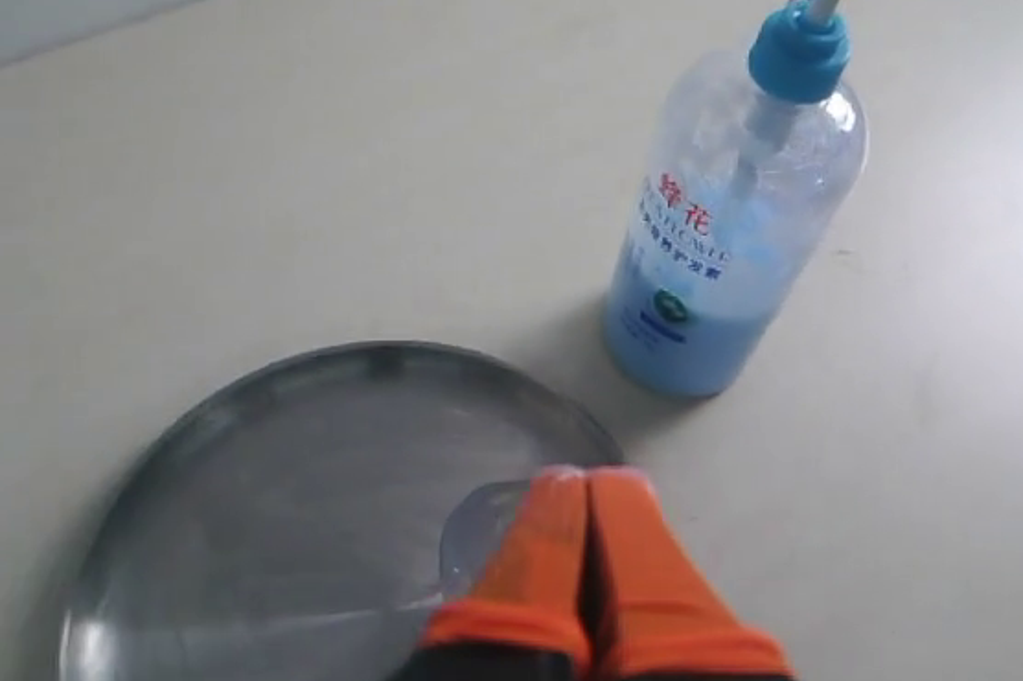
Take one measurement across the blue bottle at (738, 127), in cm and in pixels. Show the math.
Physical span ≈ 8.2 cm
Opposite edges: (673, 88), (847, 191)
Apparent span = √((847 - 673)² + (191 - 88)²) = 202 px
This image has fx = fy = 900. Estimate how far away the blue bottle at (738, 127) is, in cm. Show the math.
Depth = focal length × physical span / apparent span = 900 × 8.2 / 202 = 36.5 cm
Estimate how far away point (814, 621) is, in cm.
43.1
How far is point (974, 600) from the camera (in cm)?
44.8
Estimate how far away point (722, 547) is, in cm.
44.4
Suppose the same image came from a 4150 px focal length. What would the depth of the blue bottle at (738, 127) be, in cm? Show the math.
Depth = focal length × physical span / apparent span = 4150 × 8.2 / 202 = 168.5 cm
